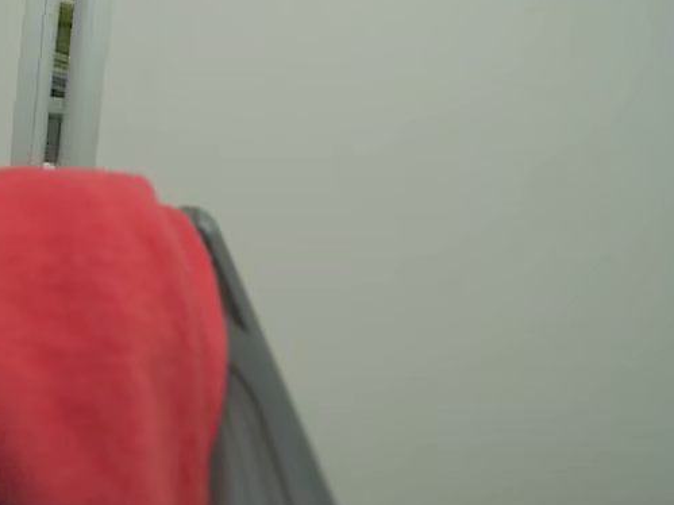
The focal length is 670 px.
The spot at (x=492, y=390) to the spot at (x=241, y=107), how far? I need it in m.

0.464

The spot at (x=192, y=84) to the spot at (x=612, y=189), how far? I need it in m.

0.556

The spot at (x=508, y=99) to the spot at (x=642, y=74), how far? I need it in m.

0.207

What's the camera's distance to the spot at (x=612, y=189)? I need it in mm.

907

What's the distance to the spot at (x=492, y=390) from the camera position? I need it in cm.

86.5

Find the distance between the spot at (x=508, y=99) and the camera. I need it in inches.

31.5

